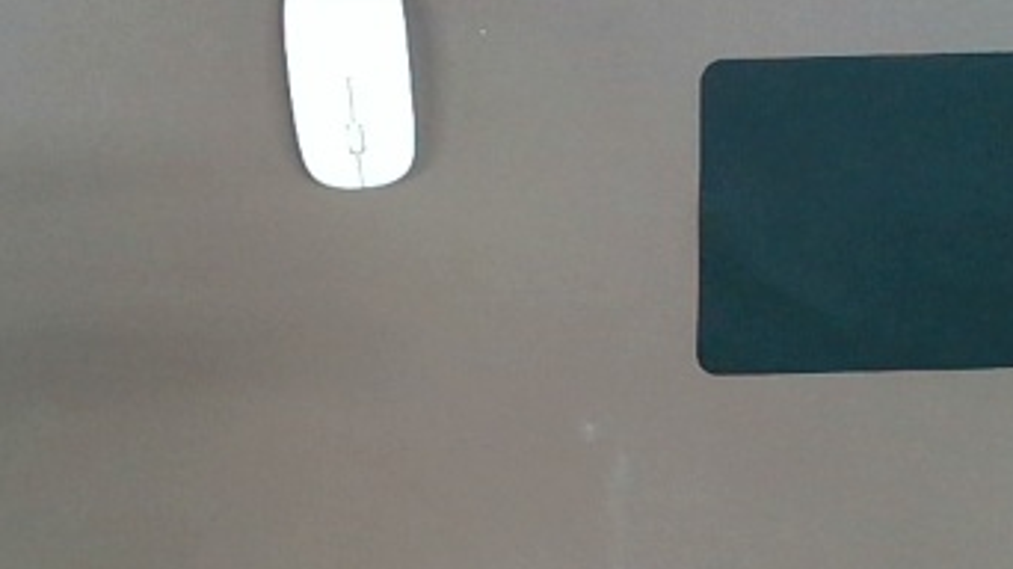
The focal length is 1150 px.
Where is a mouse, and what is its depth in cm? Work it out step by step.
Position in the image: (350, 72)
Endpoints: (289, 79), (409, 65)
Apparent size = √((409 − 289)² + (79 − 65)²) = 121 px
True size ≈ 5.8 cm
Depth = focal length × true size ÷ apparent size = 1150 × 5.8 ÷ 121 = 55.1 cm
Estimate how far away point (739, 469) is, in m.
0.601
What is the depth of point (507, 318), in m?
0.588
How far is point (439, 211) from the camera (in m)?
0.578
